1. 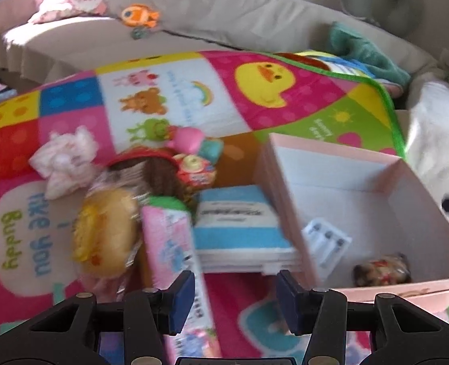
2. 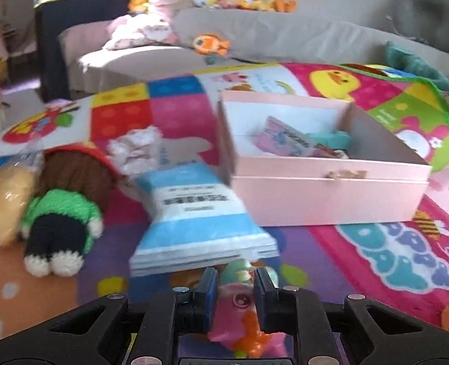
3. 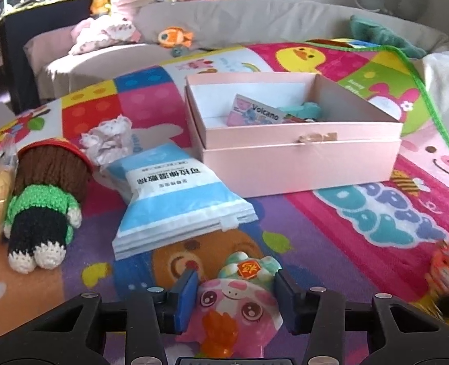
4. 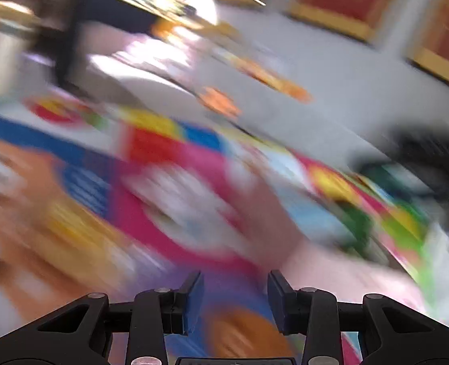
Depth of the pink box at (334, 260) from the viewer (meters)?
0.258
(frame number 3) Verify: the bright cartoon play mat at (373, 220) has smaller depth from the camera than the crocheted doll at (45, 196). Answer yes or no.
No.
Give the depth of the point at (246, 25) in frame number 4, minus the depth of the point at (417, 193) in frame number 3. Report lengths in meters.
1.714
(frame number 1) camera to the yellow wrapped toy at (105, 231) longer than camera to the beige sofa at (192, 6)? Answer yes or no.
No.
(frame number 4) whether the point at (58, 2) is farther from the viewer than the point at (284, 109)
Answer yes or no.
Yes.
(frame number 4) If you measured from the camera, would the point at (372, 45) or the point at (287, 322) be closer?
point at (287, 322)
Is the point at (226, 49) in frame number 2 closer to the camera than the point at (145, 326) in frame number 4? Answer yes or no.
No.
